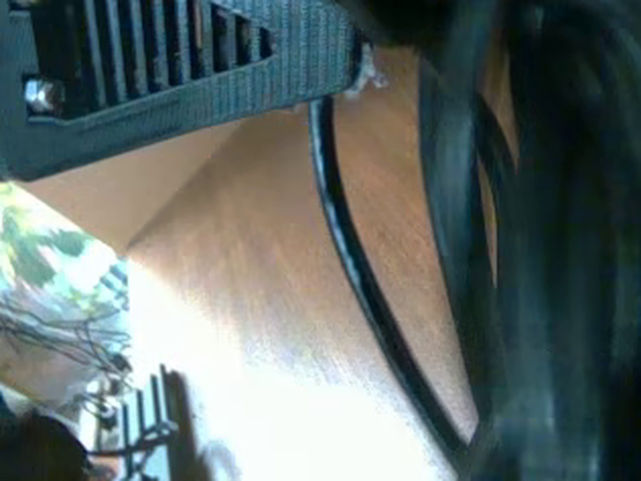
(1) What's the depth of the spot at pixel <205, 337> in this frame (cm)? A rough figure will do.
Solution: 63
(2) Which is the closer of the two, the spot at pixel <252, 169> or the spot at pixel <114, 433>?
Solution: spot at pixel <114, 433>
(3) Quick one: depth of the spot at pixel <327, 270> (cm)? A rough figure will do.
Solution: 55
(4) How much further from the camera does the spot at pixel <19, 240> appear to be than the spot at pixel <522, 437> (cm)? A rough figure will do.
Solution: 231
(5) Distance from the spot at pixel <57, 254> to the spot at pixel <205, 337> (cm)? A rough figure will do.
Solution: 202
(6) Tell me how far into the scene the spot at pixel <57, 254> sits, measured from the camera. I need it in cm. A rough figure will do.
Solution: 245
(7) Distance from the spot at pixel <252, 169> to the spot at pixel <522, 437> (cm)? A rough figure will do.
Solution: 71
